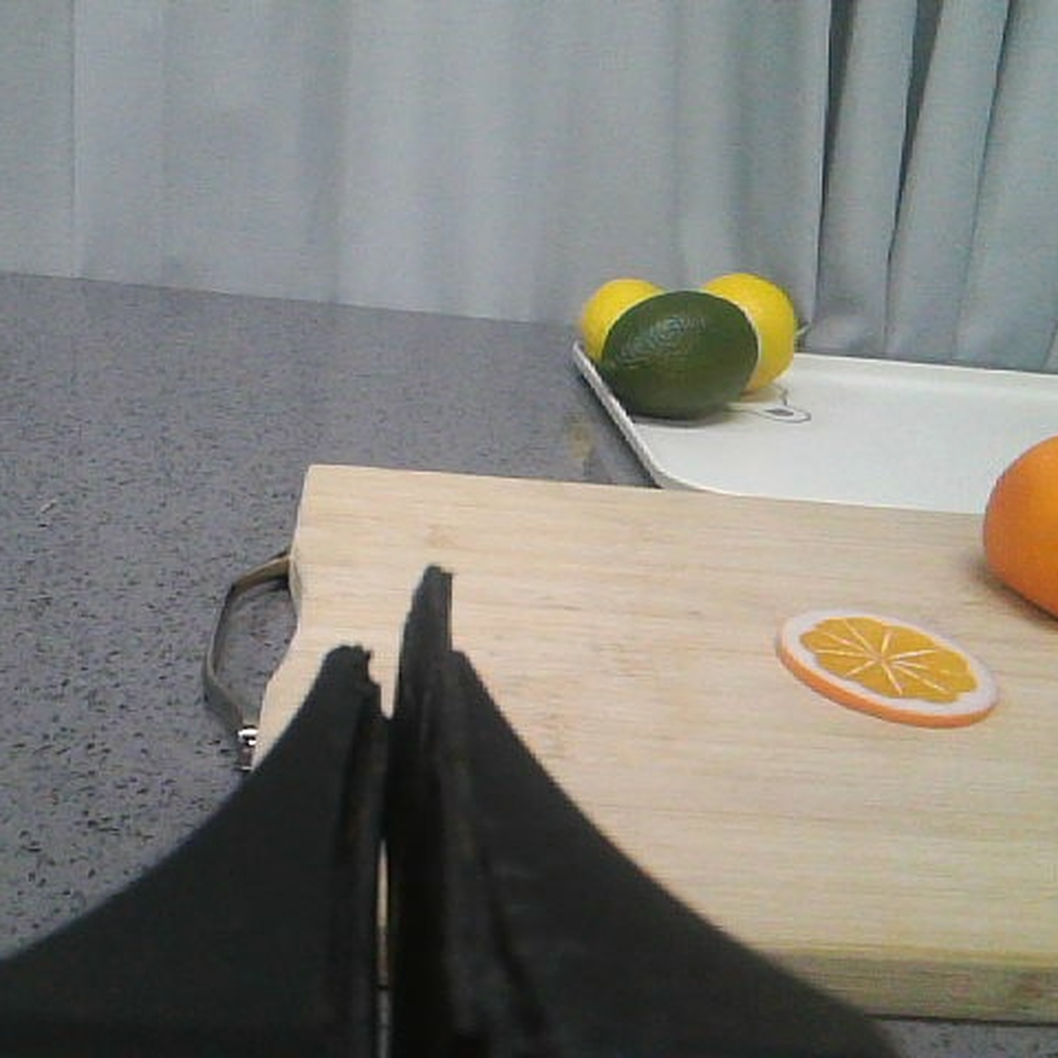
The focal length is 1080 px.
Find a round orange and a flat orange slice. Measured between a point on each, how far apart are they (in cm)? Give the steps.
Round orange: pixel (1056, 532), depth ≈ 33.8 cm
Flat orange slice: pixel (889, 668), depth ≈ 30.2 cm
Gap in the image plane ≈ 7.7 cm
Depth gap = 33.8 - 30.2 = 3.6 cm
Straight-line distance = √(gap in the image plane² + depth gap²) = √(7.7² + 3.6²) = 8.5 cm
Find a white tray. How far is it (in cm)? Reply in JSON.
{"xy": [891, 430], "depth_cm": 58.7}
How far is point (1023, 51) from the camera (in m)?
0.72
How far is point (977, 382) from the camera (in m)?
0.70
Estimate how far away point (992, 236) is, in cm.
76.5
